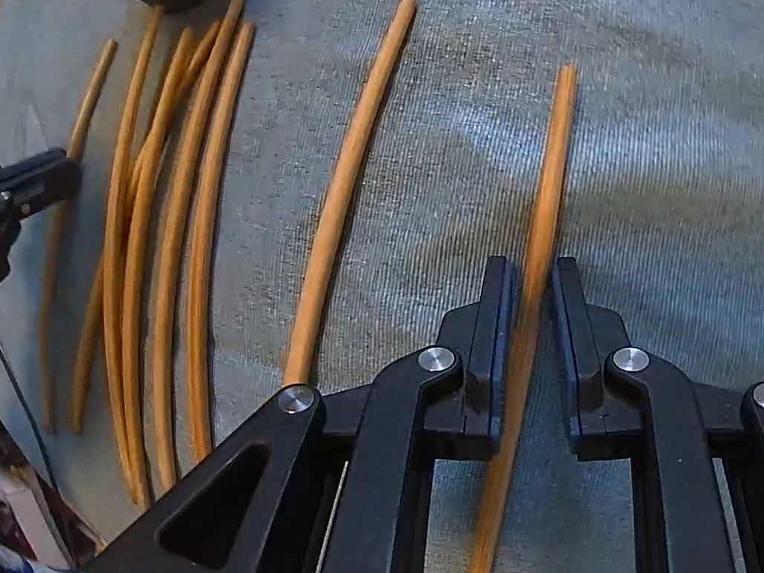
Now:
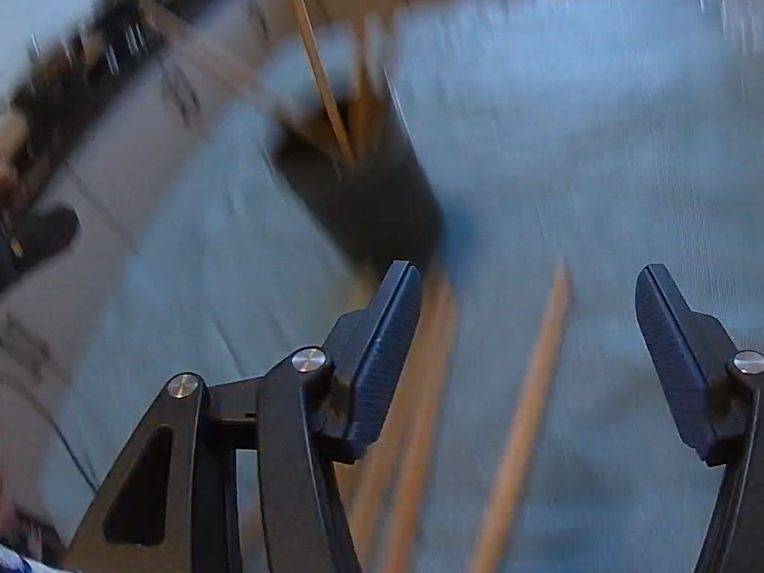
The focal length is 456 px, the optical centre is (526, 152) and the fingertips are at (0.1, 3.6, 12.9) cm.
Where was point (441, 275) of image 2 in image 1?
out of view
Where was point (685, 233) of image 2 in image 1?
out of view
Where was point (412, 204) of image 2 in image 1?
out of view
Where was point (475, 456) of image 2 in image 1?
[264, 300]
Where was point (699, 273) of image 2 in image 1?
[636, 56]
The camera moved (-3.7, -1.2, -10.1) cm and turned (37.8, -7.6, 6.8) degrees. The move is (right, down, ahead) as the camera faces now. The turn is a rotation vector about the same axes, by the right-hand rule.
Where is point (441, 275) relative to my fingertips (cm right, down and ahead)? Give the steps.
In image 1: out of view, so can't triangulate
Depth ≈ 26.5 cm
Right of the camera ≈ -5.1 cm
Down from the camera ≈ 7.4 cm
From the fingertips = (right, down, depth) - fingertips = (-5.1, 7.4, 26.5) - (0.1, 3.6, 12.9) = (-5.2, 3.8, 13.6) cm
Between the fingers? no
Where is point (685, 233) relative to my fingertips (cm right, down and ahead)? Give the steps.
In image 1: out of view, so can't triangulate
Depth ≈ 24.8 cm
Right of the camera ≈ 9.1 cm
Down from the camera ≈ 4.7 cm
From the fingertips = (right, down, depth) - fingertips = (9.1, 4.7, 24.8) - (0.1, 3.6, 12.9) = (9.0, 1.1, 11.9) cm
Between the fingers? no
